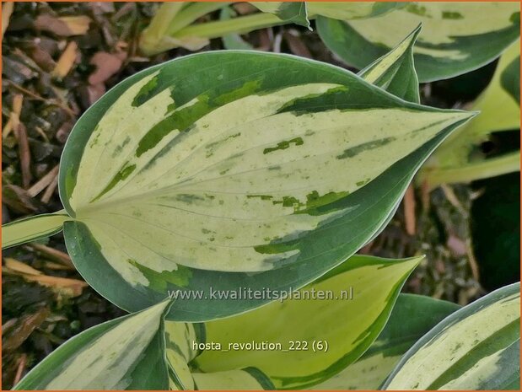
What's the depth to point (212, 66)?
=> 0.298 m
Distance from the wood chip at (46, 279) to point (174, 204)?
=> 0.065 m
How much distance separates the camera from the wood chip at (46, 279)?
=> 0.324 m
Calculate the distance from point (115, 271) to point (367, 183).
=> 0.104 m
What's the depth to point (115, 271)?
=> 0.312 m
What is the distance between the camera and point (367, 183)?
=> 0.300 m
